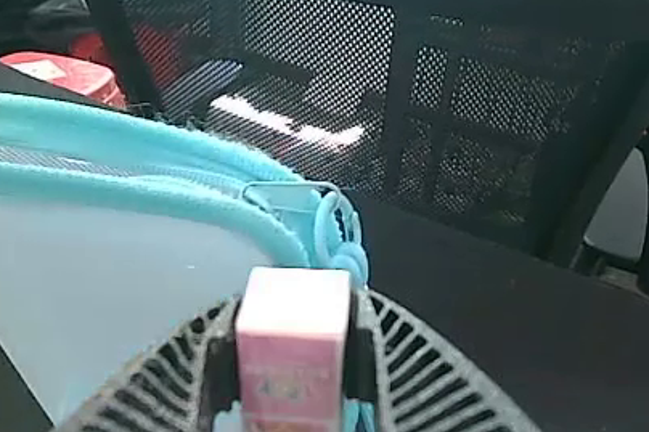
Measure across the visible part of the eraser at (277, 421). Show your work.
Real size: about 1.7 cm
Edges: (243, 420), (340, 425)
Apparent size = sqrt((340 - 243)^2 + (425 - 420)^2) = 97 px
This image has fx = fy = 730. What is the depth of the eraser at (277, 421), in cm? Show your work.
Distance = focal length * real size / apparent size = 730 * 1.7 / 97 = 12.8 cm
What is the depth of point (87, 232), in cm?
20.5
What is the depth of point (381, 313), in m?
0.122
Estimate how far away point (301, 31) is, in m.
0.565
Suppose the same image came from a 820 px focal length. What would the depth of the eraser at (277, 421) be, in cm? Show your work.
Distance = focal length * real size / apparent size = 820 * 1.7 / 97 = 14.4 cm
